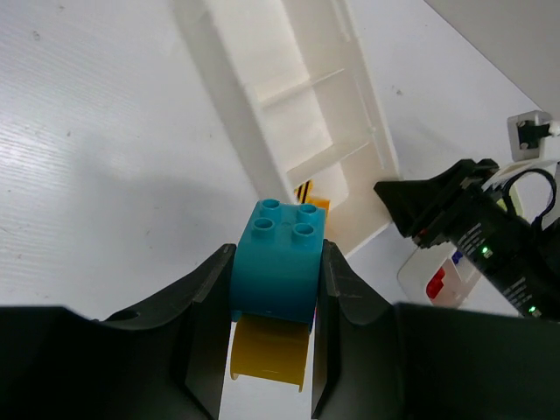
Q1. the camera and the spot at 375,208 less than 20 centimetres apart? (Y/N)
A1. N

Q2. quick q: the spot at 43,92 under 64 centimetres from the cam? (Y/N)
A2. Y

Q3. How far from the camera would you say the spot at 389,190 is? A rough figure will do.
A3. 39 centimetres

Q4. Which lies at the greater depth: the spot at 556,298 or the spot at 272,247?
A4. The spot at 556,298

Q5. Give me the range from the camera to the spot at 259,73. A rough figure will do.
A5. 39 centimetres

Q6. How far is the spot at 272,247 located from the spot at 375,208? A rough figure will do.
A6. 31 centimetres

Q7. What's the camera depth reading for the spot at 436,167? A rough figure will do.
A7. 56 centimetres

